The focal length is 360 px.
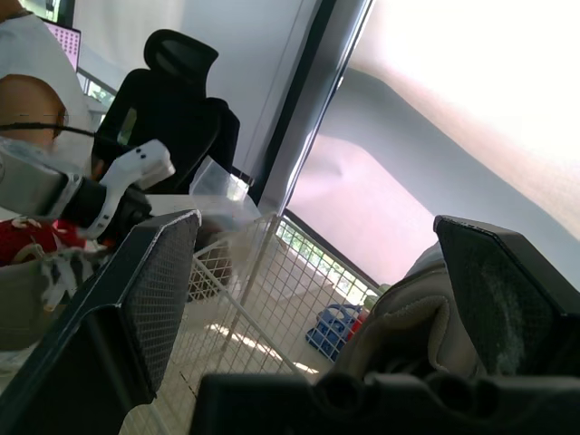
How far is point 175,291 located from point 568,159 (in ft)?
3.11

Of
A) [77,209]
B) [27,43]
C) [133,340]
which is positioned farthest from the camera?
[27,43]

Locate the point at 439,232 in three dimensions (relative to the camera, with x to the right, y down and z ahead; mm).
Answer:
(44, 5, 100)

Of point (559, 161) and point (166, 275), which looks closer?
point (166, 275)

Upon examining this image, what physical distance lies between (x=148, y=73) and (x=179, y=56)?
0.16 metres

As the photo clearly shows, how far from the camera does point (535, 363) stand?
0.06 metres

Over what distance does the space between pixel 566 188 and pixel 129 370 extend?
95.9cm

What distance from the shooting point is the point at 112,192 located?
34.7cm

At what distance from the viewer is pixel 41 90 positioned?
596 mm

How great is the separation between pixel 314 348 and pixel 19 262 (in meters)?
0.41

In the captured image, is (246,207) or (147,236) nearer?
(147,236)

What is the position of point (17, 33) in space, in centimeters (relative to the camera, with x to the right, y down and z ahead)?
(-45.9, -30.9, 60.3)

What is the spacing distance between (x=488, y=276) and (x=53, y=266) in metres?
0.39

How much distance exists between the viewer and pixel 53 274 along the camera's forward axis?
1.144ft

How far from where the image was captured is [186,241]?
0.308 feet

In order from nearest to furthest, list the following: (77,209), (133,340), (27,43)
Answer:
(133,340)
(77,209)
(27,43)

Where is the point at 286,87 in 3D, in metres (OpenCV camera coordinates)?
(0.000, -0.390, 1.085)

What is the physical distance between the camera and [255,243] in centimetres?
37.2

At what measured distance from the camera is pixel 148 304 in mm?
67

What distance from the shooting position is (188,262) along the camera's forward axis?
9.5 centimetres

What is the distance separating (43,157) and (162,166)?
105 millimetres

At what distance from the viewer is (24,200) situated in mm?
310
